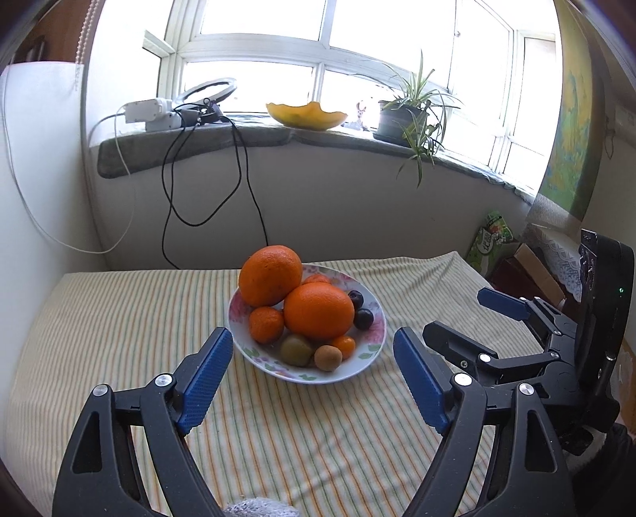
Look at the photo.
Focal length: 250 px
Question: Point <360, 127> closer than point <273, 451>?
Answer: No.

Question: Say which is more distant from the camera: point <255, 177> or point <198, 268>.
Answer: Point <198, 268>.

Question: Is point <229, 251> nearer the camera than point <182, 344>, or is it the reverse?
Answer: Point <182, 344>.

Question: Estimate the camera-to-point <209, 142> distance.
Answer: About 394 mm.

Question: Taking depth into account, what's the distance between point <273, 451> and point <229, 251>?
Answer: About 459 mm.

